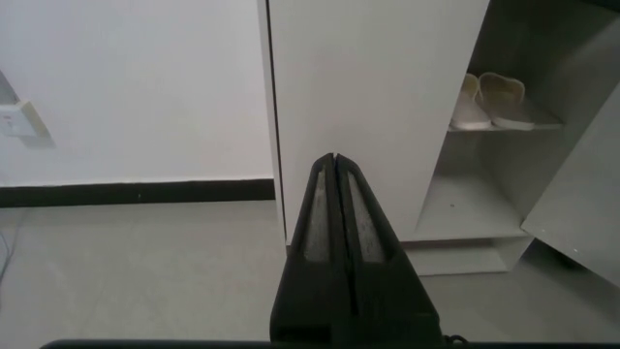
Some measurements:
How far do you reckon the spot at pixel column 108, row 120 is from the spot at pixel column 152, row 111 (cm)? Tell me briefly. About 11.1 centimetres.
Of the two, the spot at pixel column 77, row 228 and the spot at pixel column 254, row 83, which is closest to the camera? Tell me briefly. It looks like the spot at pixel column 254, row 83 is nearer.
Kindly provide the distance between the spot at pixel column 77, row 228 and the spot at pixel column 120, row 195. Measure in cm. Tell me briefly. Roughly 13.8 centimetres in a straight line.
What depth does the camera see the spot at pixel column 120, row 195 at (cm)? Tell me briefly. I'd say 88.9 centimetres.
